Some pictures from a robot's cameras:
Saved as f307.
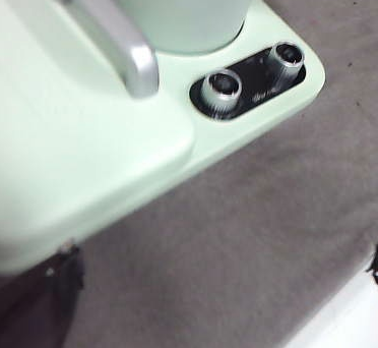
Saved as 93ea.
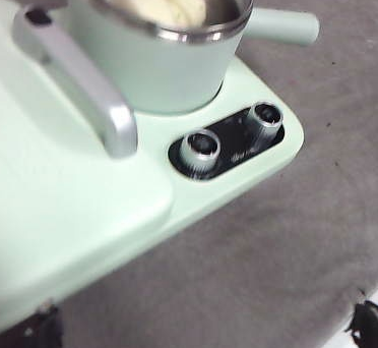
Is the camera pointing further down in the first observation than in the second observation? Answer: yes
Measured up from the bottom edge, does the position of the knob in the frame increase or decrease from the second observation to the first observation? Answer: increase
